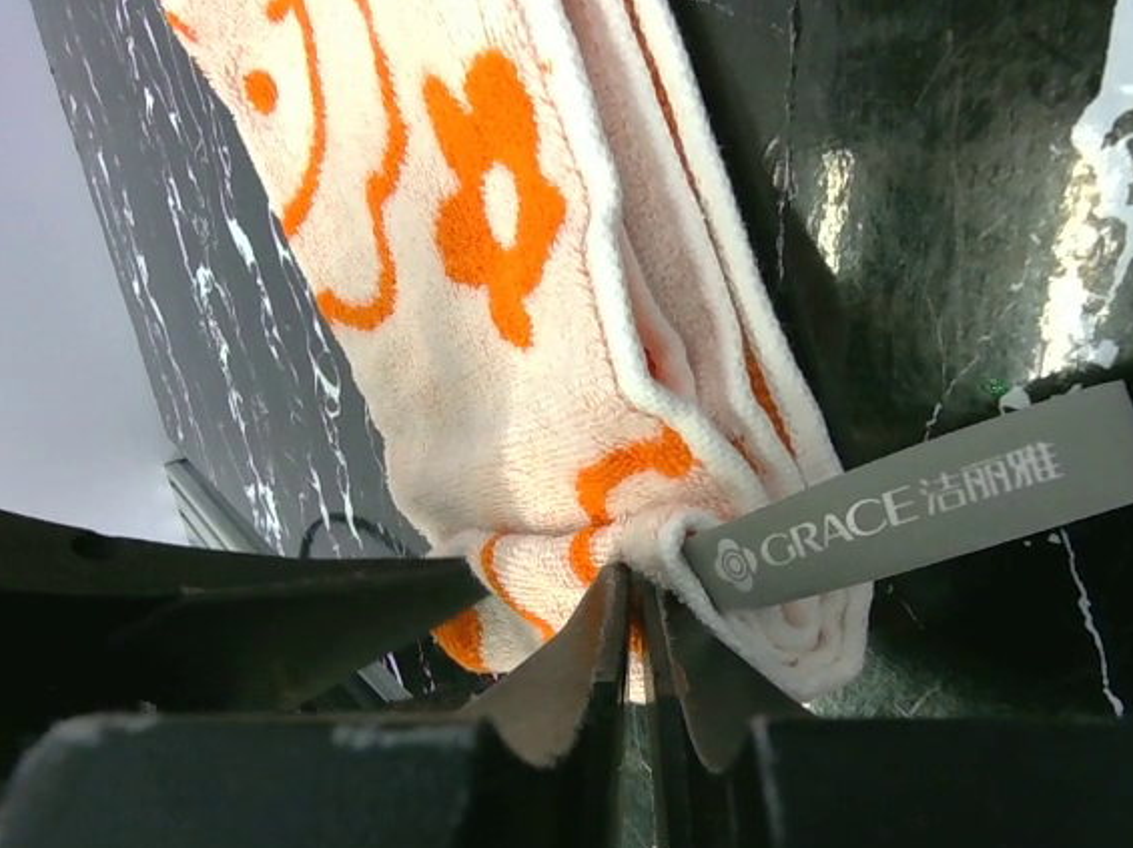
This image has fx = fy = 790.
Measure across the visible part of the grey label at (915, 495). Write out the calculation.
True span ≈ 1.4 cm
Endpoints: (902, 452), (936, 559)
Span in pixels = √((936 − 902)² + (559 − 452)²) = 112 px
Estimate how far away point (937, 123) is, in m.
0.09
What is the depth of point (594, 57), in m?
0.12
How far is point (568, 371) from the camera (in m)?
0.14
